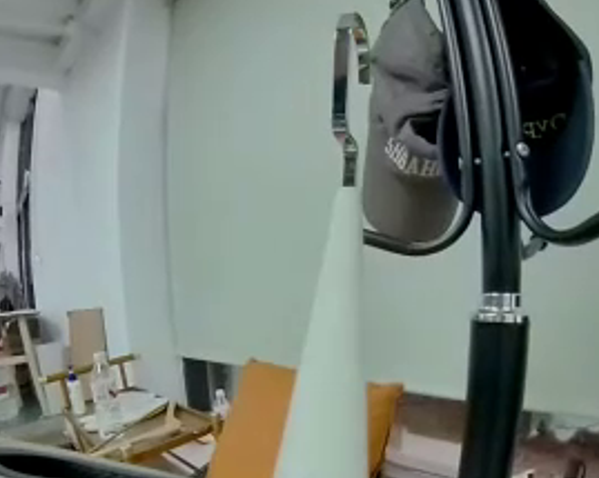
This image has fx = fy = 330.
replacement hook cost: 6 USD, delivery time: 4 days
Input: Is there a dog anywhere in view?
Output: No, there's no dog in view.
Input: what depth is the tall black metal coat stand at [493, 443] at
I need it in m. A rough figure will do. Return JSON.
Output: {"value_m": 0.2}
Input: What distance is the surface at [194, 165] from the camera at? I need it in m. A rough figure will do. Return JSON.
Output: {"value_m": 1.4}
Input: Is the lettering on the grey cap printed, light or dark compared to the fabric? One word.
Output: Light
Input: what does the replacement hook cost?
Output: 6 USD
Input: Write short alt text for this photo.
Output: Caps hang on a black coat stand beside a pale hanger with a metal hook, with a cluttered low table in the background.
